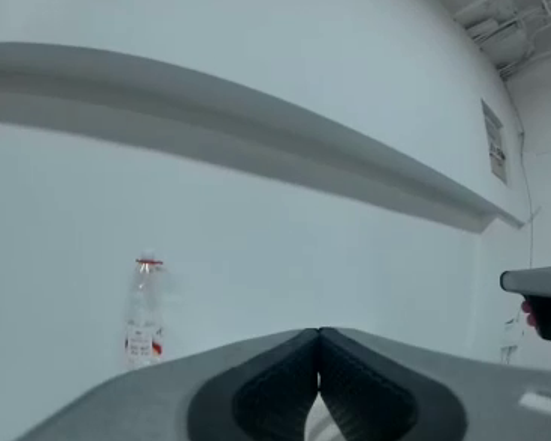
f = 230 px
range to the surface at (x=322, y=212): 738 mm
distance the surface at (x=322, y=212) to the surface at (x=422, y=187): 580 mm
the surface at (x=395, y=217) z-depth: 850 mm
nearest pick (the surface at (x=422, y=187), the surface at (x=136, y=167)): The surface at (x=136, y=167)
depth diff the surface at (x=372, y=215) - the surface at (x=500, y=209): -185 mm
